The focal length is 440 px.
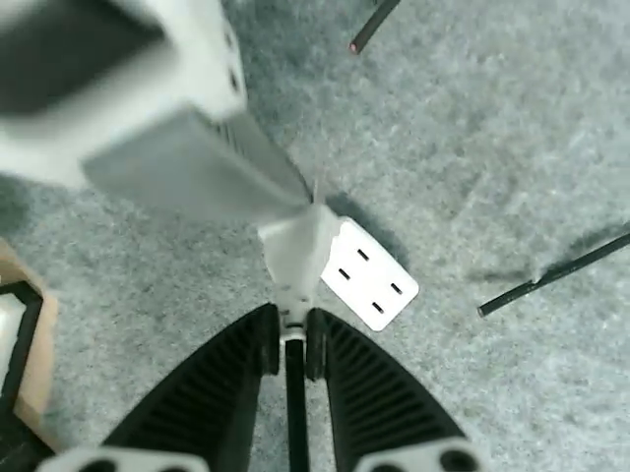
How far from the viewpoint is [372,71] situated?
0.206 metres

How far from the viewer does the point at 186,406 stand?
0.288 ft

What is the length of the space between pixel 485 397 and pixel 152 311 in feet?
0.552

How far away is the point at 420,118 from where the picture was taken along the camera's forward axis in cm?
20.8

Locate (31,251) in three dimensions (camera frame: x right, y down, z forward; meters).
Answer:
(-0.136, 0.007, 0.205)

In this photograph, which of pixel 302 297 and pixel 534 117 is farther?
pixel 534 117

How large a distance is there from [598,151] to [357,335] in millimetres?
171

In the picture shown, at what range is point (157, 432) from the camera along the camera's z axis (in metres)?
0.081

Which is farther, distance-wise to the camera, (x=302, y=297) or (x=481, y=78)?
(x=481, y=78)

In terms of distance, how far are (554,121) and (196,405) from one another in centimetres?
20.2

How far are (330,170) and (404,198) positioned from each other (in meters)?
0.037

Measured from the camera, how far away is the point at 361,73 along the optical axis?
20.6 cm

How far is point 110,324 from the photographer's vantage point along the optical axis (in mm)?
209

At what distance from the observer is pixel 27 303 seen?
0.672 ft

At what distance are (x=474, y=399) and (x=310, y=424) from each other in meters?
0.082

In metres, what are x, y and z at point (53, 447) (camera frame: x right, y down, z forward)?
(-0.131, 0.102, 0.213)

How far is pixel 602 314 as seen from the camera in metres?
0.220

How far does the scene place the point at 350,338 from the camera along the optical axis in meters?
0.114

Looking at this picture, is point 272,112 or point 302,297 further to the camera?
point 272,112

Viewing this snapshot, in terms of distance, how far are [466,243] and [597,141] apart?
8.0 cm

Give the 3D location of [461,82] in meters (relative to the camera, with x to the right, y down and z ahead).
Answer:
(0.063, -0.072, 0.208)
